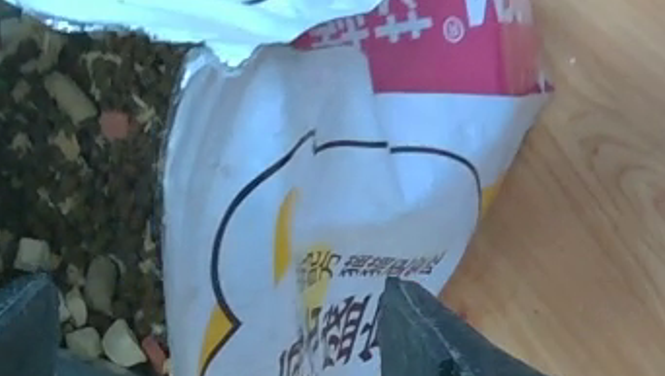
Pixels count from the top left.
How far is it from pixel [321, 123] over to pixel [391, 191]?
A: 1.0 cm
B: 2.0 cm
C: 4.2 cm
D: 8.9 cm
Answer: C
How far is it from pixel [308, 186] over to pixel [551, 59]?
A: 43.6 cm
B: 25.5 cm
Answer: B
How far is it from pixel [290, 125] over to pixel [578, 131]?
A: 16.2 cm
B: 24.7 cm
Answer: B
